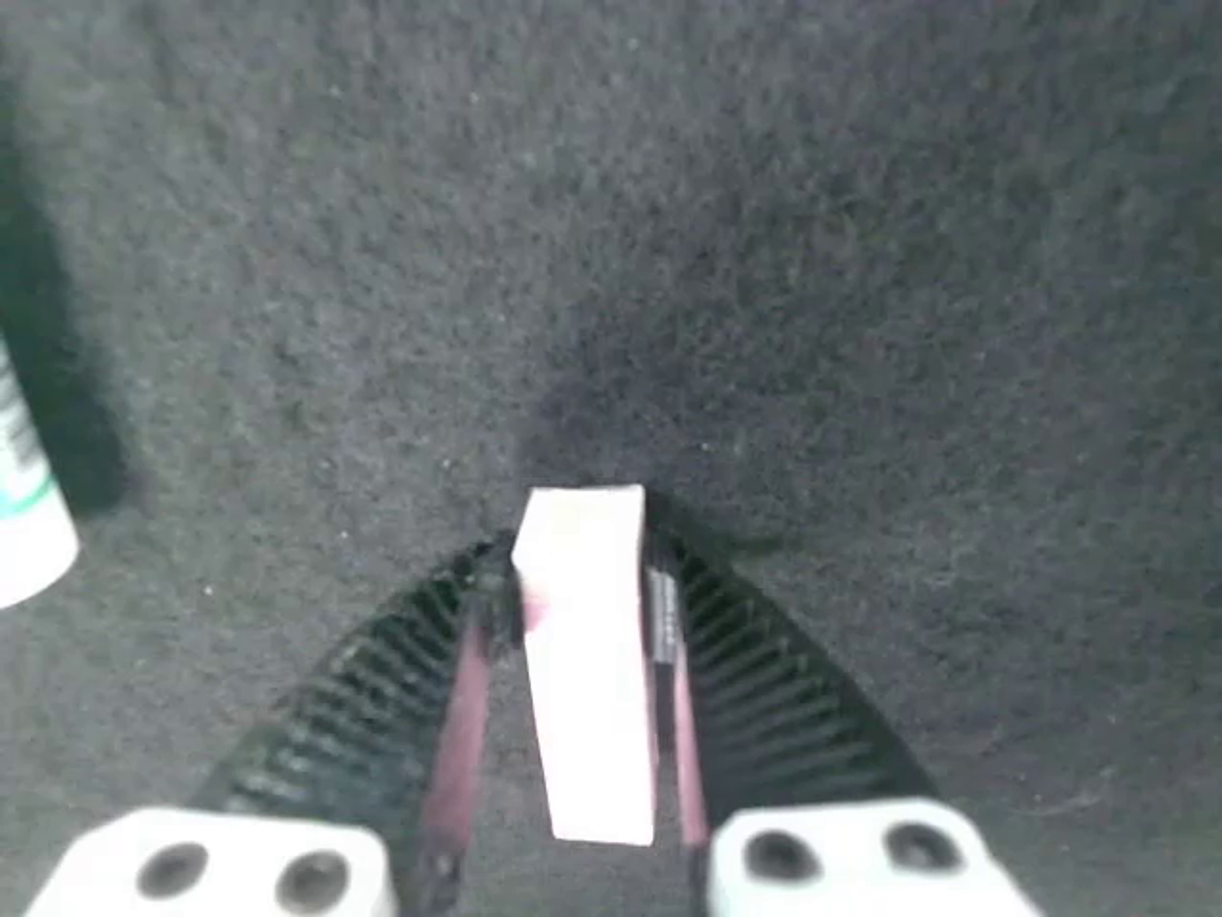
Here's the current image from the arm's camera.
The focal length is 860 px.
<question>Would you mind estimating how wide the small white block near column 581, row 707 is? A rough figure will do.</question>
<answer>Around 2 cm across.</answer>
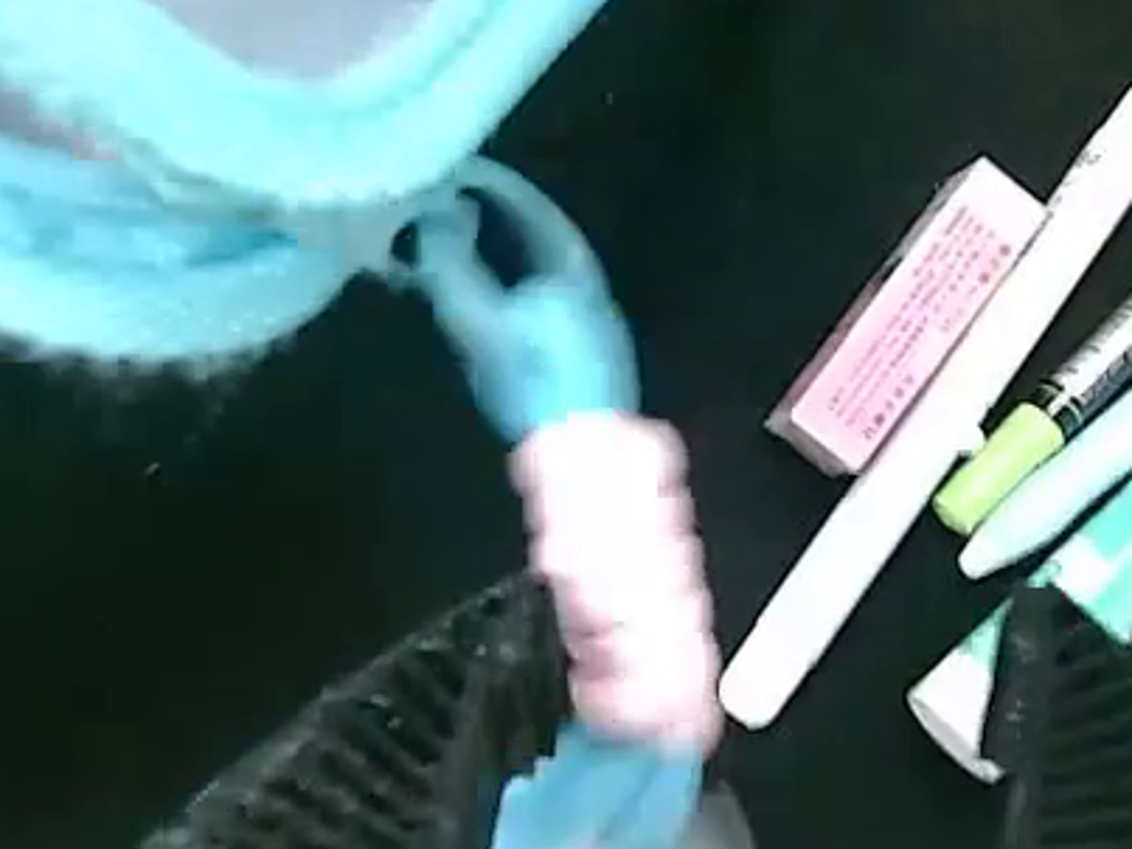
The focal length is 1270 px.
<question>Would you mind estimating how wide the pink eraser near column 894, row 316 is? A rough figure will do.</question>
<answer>Around 2 cm across.</answer>
